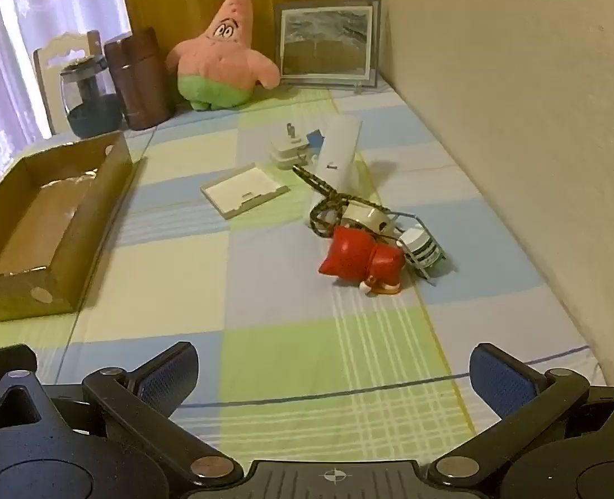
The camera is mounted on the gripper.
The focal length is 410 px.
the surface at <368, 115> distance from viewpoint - 64.8 cm
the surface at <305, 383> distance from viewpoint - 29.8 cm
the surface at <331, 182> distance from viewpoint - 43.4 cm
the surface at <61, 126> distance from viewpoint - 142.5 cm
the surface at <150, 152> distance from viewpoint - 66.1 cm
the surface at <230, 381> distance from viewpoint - 30.8 cm
